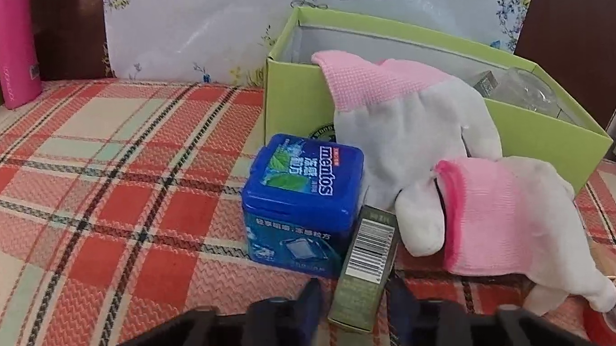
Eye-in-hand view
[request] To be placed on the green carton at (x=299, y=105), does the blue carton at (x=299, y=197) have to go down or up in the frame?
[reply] Up
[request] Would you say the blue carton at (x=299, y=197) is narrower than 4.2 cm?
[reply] No
